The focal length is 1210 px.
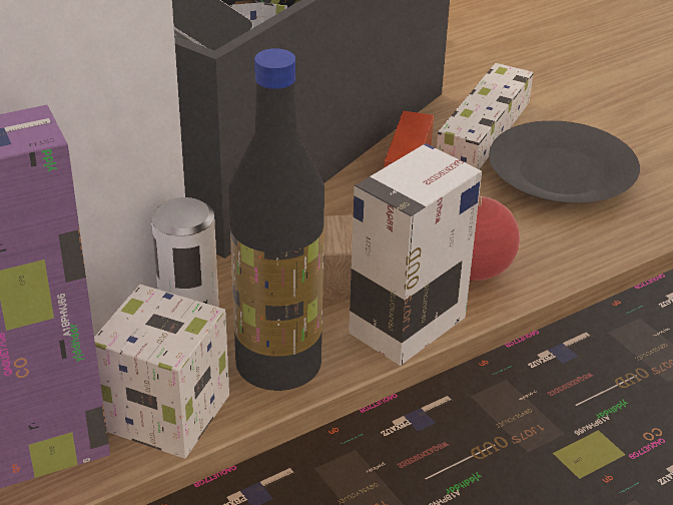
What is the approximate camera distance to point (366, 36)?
1244 millimetres

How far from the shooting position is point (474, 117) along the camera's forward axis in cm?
132.0

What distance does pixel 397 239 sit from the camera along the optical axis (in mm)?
991

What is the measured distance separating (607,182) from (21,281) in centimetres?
68.4

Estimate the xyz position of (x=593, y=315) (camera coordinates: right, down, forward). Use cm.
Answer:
(46.6, 11.4, 220.8)

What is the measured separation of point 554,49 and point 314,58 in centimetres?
46.7

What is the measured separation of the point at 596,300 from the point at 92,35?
1.833 ft

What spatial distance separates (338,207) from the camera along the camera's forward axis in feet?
4.112

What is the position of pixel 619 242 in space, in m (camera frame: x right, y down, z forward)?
(0.282, -0.009, 1.215)

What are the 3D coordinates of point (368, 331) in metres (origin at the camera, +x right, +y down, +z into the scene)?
(0.028, 0.070, 1.076)

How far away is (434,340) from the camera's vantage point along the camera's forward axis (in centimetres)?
109.2

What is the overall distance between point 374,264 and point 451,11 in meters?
0.685

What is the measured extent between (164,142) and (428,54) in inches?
18.30

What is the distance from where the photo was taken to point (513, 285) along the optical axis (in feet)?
3.802

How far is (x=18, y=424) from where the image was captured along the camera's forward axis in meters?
0.912

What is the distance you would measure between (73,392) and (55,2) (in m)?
0.292

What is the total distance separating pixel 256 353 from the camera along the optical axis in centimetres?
101.6

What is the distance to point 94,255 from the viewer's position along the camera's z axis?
3.311 feet
